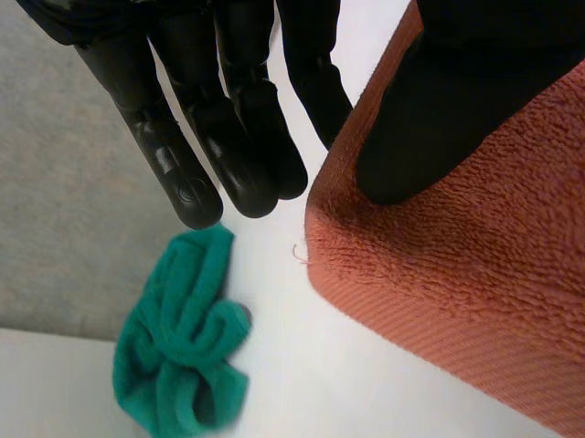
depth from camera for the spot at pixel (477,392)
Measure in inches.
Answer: The camera is 6.1 in from the spot at pixel (477,392).
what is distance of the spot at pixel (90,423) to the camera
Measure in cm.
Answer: Approximately 43.4 cm.
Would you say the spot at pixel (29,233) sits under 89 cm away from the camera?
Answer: yes
